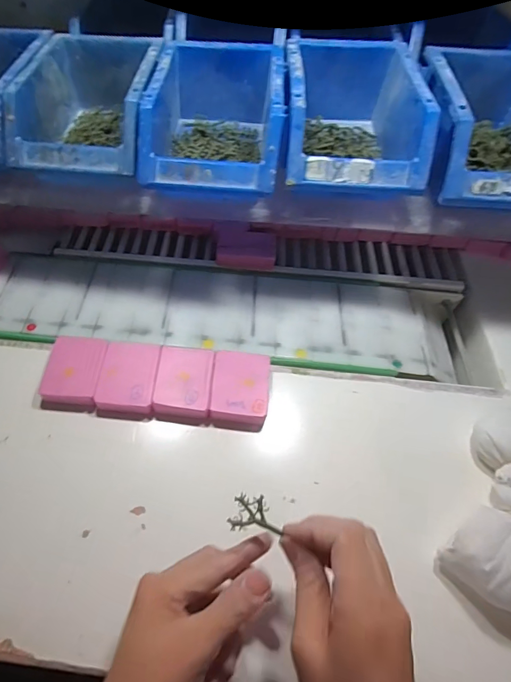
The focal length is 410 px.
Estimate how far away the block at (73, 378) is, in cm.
40.1
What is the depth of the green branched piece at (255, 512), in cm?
27.2
